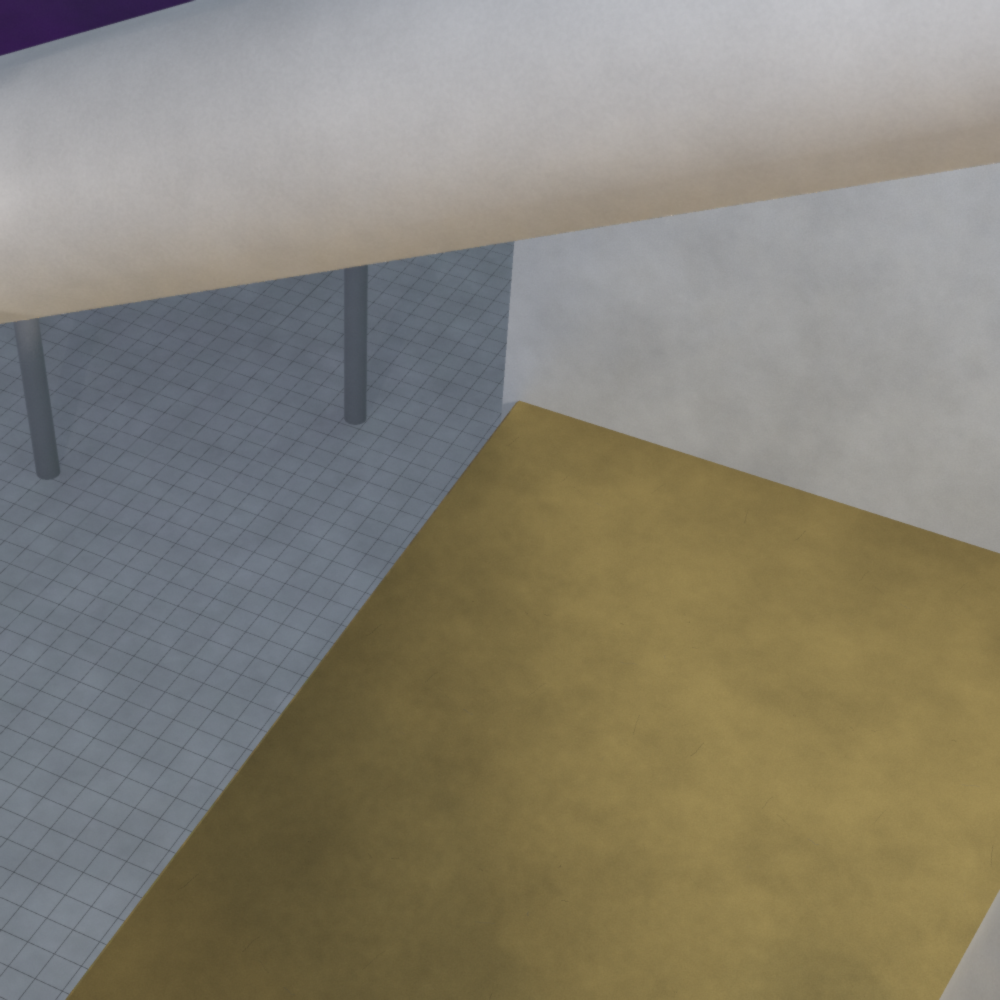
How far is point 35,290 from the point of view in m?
0.396

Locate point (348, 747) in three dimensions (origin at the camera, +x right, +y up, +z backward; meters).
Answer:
(-0.079, -0.130, -0.893)

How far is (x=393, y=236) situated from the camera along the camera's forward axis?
345 mm

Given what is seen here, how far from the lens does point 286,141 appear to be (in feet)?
1.103

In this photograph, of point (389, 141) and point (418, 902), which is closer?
point (389, 141)

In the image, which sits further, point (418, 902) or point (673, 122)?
point (418, 902)

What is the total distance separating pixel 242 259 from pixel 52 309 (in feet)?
0.221

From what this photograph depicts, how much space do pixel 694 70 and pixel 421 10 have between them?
5.8 cm

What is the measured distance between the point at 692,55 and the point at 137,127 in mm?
127

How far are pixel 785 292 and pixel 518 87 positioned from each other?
71.0 centimetres

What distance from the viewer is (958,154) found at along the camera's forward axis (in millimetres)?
287

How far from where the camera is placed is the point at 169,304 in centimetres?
231.0

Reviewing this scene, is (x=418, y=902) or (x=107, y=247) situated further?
(x=418, y=902)

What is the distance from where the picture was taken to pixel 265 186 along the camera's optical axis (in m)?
0.343

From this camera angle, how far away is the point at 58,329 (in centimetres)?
225.1

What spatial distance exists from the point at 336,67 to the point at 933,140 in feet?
0.375

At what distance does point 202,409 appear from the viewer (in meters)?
2.139

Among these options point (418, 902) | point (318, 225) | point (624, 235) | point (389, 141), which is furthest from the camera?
point (624, 235)

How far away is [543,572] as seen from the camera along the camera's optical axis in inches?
39.53

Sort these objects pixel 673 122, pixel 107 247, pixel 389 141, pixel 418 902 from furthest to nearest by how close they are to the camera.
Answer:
pixel 418 902
pixel 107 247
pixel 389 141
pixel 673 122

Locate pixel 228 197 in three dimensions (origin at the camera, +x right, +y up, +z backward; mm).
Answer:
(-56, 62, -349)

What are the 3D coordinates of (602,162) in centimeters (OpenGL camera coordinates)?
(1.9, 6.1, -30.9)

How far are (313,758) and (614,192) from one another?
24.15 inches
